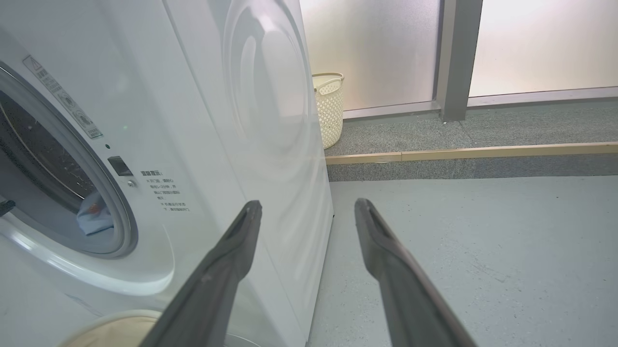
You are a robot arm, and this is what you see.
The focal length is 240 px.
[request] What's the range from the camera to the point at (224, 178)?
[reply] 235 mm.
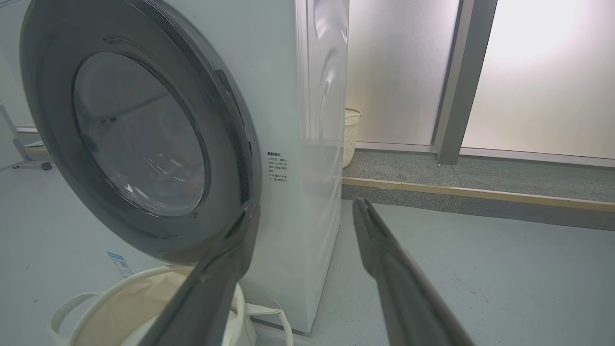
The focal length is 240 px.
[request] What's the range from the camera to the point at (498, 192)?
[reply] 874 mm.
